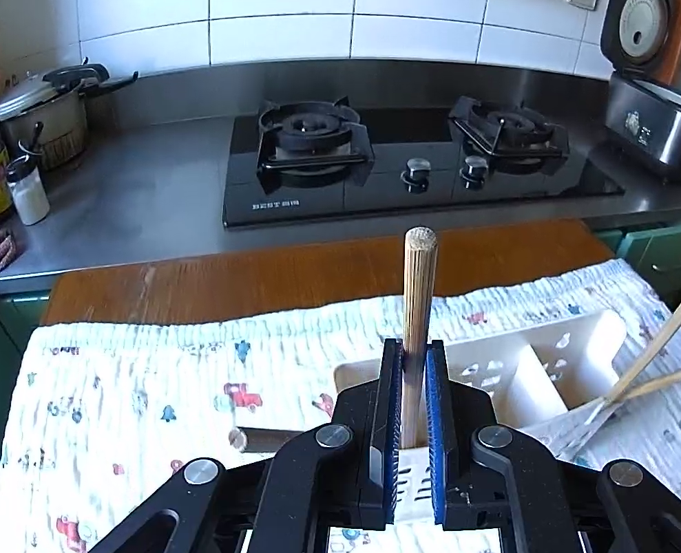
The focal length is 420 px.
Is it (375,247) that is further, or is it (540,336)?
(375,247)

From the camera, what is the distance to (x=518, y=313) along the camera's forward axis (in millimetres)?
442

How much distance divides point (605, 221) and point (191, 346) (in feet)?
2.243

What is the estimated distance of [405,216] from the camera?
620mm

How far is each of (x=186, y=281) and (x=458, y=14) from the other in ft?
2.815

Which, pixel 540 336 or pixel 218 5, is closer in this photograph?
pixel 540 336

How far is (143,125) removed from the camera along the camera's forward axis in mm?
881

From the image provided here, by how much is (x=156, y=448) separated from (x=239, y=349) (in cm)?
13.2

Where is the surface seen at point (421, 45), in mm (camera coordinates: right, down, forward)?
(177, -554, 897)

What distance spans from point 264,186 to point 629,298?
0.565m

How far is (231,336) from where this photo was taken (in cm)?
42.2

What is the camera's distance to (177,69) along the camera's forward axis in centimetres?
83.7

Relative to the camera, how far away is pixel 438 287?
484mm

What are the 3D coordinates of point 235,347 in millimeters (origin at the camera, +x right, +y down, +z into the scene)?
(-106, 71, 412)

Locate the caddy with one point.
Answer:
[548, 373]

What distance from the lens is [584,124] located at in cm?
97.4

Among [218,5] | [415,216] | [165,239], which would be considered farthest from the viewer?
[218,5]

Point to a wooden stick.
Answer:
(418, 297)

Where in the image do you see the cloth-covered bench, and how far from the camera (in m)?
(135, 407), 0.355 m

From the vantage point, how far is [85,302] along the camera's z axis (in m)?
0.455
